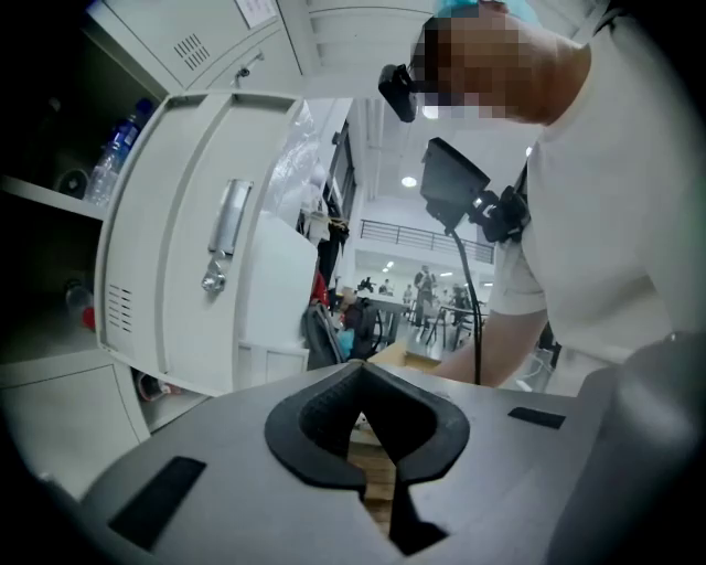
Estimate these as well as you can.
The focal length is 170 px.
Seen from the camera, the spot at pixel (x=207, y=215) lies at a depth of 149 mm.
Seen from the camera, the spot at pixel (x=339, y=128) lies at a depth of 1892 mm.
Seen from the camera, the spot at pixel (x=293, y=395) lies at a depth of 65 mm.
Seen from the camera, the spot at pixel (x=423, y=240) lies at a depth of 5781 mm.
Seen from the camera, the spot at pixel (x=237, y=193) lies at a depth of 156 mm.
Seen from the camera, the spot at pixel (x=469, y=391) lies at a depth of 64 mm.
